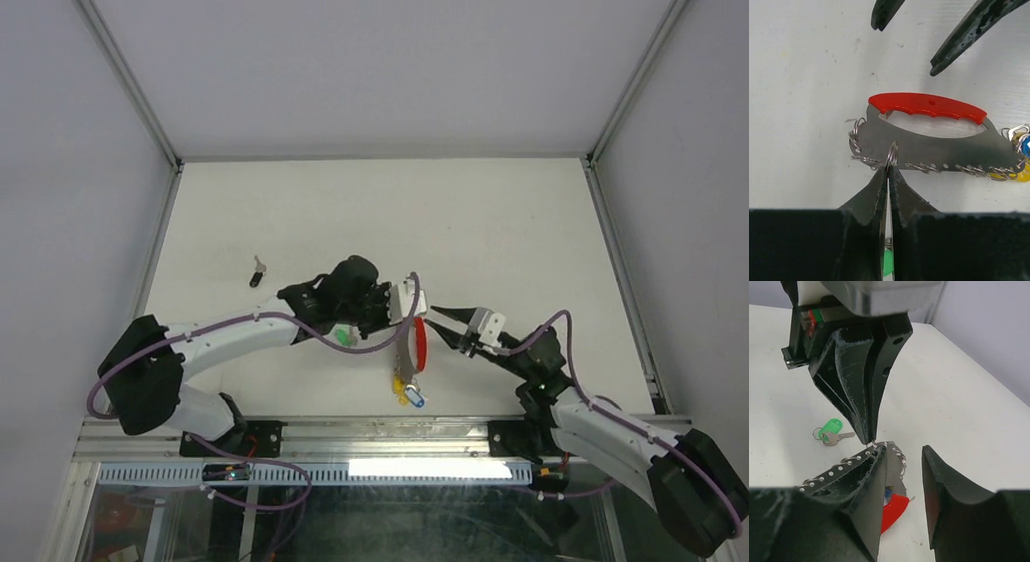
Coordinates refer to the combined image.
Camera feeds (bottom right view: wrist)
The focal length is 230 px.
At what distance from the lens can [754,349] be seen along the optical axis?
45.9 cm

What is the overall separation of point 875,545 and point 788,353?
0.530ft

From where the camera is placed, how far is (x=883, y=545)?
253 mm

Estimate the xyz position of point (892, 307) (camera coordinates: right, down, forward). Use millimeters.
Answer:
(1, -44, 88)

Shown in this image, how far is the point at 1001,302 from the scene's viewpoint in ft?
2.121

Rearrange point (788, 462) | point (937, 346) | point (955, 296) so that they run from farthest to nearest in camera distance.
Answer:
point (955, 296)
point (937, 346)
point (788, 462)

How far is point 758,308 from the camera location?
1.929ft

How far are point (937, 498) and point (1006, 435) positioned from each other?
0.459 m

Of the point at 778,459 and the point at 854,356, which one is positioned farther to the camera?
the point at 778,459

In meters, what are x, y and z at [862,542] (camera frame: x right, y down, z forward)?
(-0.008, 0.036, 0.068)

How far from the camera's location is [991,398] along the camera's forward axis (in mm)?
573

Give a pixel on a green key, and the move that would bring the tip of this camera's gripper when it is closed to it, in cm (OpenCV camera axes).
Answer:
[830, 428], offset (-9.9, -0.7, 20.6)

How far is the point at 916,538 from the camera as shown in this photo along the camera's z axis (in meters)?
0.268

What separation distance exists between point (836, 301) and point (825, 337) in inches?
0.81

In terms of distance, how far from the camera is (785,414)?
1.173 feet

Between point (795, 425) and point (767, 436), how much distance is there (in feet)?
0.130

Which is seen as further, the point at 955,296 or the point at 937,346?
the point at 955,296

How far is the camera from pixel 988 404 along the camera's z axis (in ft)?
1.791
